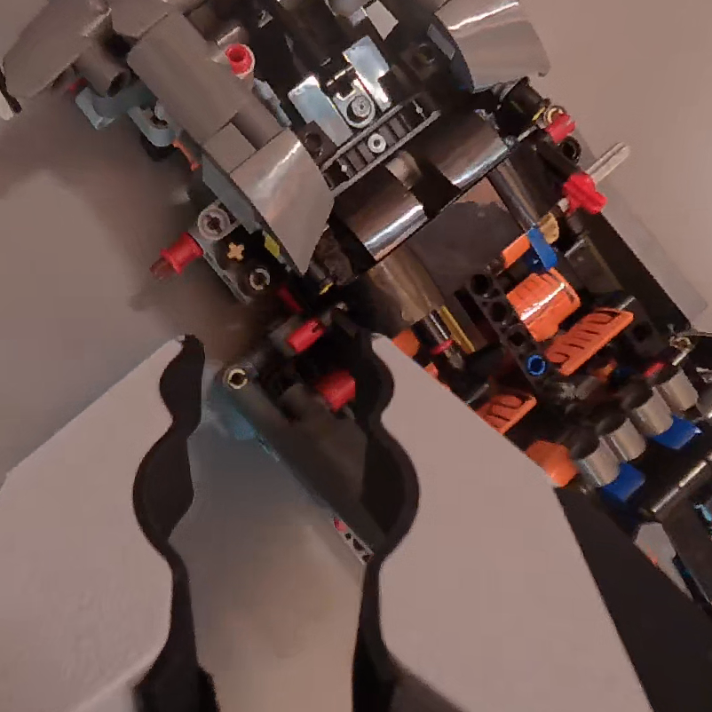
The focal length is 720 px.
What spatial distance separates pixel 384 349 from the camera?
126 millimetres

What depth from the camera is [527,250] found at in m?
0.181

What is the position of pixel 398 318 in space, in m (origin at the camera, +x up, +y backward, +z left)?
(0.007, -0.158, -0.008)

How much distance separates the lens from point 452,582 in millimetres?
80

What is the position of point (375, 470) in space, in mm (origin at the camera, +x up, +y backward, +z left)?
(-18, -107, -2)

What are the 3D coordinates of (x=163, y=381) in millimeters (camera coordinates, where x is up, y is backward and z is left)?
(-4, -112, 31)

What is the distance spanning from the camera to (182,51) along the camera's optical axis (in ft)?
0.471

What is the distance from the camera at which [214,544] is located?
0.186 meters

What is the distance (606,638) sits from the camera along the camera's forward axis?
0.245 feet

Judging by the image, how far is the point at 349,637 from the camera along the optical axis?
197 millimetres

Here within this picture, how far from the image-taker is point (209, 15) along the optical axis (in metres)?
0.158

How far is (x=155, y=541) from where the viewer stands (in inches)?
3.33
